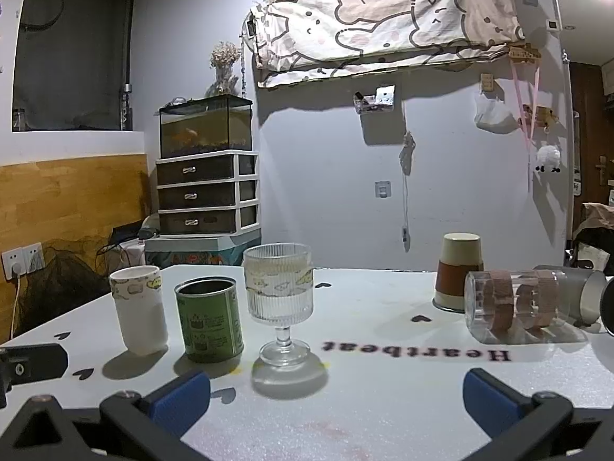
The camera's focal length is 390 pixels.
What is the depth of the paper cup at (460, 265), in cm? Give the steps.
True size ≈ 11.5 cm
Endpoints: (452, 311), (466, 233)
Apparent size = √((466 - 452)² + (311 - 233)²) = 79 px
Depth = focal length × true size / apparent size = 390 × 11.5 / 79 = 56.8 cm
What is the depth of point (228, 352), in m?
0.431
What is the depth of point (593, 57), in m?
2.376
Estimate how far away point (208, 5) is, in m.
1.276
